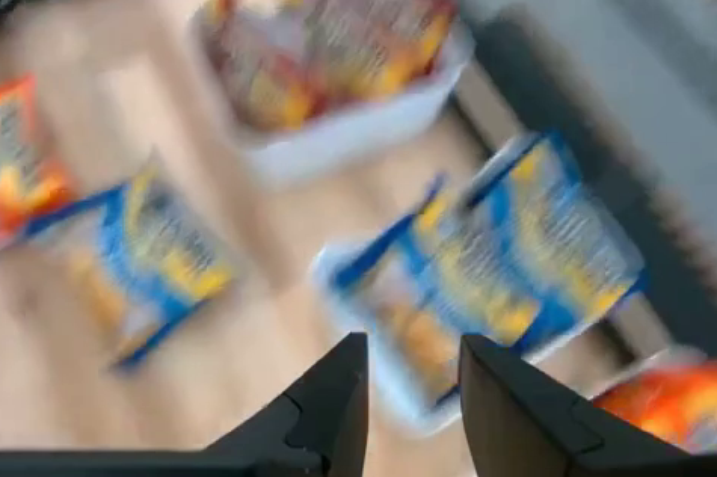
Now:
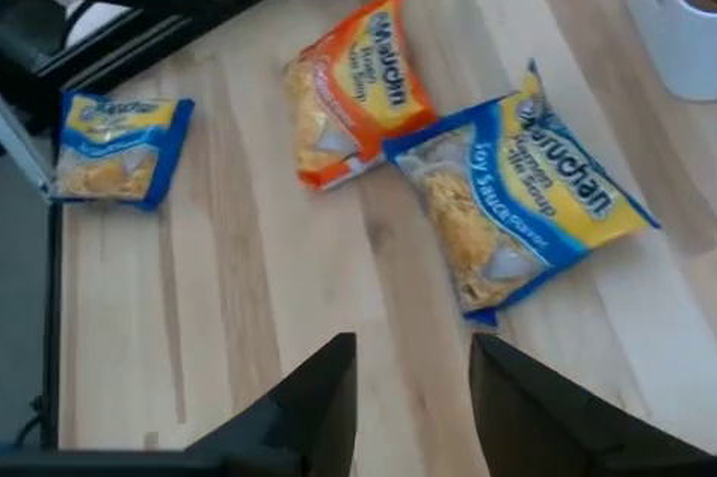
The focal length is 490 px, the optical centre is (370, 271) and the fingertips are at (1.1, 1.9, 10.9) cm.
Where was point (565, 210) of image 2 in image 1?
[182, 271]
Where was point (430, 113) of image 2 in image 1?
[66, 195]
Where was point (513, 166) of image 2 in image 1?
[140, 240]
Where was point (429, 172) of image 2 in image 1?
[66, 248]
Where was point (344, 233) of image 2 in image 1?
out of view
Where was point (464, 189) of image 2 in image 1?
[98, 261]
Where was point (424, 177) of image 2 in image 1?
[63, 252]
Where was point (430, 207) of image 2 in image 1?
[70, 278]
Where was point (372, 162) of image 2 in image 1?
[7, 241]
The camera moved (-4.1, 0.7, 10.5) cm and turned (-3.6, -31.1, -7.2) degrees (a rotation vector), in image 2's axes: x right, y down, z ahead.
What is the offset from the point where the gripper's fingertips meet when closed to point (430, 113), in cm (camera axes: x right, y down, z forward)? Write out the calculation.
In image 1: (66, 195)
Lens distortion: too large to triangulate
Depth by eye ≈ 33.3 cm
Right of the camera = (x − centre x) × depth / focal length = (430 − 370) × 33.3 / 490 = 4.1 cm
Down from the camera = (y − centre y) × depth / focal length = (113 − 271) × 33.3 / 490 = -10.7 cm
Offset = (right, down, depth) − fingertips = (4.1, -10.7, 33.3) − (1.1, 1.9, 10.9) = (3.0, -12.6, 22.4) cm
Would closing now pinch that exact spot? no
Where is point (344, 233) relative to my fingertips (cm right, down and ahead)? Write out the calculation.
In image 1: out of view, so can't triangulate
Depth by eye ≈ 36.7 cm
Right of the camera = (x − centre x) × depth / focal length = (344 − 370) × 36.7 / 490 = -1.9 cm
Down from the camera = (y − centre y) × depth / focal length = (233 − 271) × 36.7 / 490 = -2.8 cm
Offset = (right, down, depth) − fingertips = (-1.9, -2.8, 36.7) − (1.1, 1.9, 10.9) = (-3.0, -4.7, 25.8) cm
Would closing now pinch that exact spot? no
